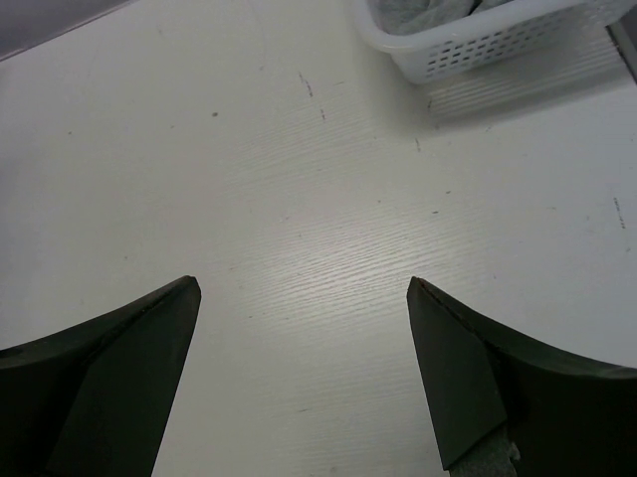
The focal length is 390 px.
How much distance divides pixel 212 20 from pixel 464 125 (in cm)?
33.6

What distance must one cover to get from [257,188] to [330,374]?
7.76 inches

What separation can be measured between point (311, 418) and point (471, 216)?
0.734 feet

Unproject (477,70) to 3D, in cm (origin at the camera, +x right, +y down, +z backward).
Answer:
(15.2, -16.7, -37.0)

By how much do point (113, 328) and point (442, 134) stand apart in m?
0.341

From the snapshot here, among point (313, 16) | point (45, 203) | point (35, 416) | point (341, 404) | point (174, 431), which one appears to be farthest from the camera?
point (45, 203)

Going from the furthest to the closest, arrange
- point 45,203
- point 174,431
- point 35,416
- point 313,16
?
point 45,203 → point 313,16 → point 174,431 → point 35,416

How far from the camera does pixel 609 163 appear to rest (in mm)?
320

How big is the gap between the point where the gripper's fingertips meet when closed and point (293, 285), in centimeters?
21.9

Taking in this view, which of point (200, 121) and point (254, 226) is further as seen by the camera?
point (200, 121)

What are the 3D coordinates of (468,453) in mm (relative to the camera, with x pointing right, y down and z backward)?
(36, 50, -92)

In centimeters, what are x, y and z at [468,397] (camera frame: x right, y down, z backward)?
(3.6, 3.6, -9.2)

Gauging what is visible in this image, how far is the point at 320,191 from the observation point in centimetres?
38.3

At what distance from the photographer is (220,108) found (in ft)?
1.444

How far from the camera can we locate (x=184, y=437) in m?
0.359

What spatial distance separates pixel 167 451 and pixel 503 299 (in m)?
0.330

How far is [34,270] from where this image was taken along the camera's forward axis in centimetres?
45.6

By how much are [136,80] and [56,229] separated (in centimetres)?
20.8

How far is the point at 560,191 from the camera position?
32.4 centimetres

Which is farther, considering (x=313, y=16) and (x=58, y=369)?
(x=313, y=16)

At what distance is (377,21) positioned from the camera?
0.301 metres

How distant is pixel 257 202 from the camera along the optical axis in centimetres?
39.9

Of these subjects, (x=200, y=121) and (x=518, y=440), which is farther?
(x=200, y=121)

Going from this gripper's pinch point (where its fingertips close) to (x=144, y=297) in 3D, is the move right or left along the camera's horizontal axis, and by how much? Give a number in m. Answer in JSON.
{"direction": "left", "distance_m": 0.047}

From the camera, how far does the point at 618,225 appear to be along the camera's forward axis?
307 millimetres

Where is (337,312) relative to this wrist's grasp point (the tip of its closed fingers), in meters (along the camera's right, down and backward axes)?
(0.023, 0.044, -0.200)

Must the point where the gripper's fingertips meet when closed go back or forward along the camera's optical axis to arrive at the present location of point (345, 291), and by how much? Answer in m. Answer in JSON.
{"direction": "forward", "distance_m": 0.203}
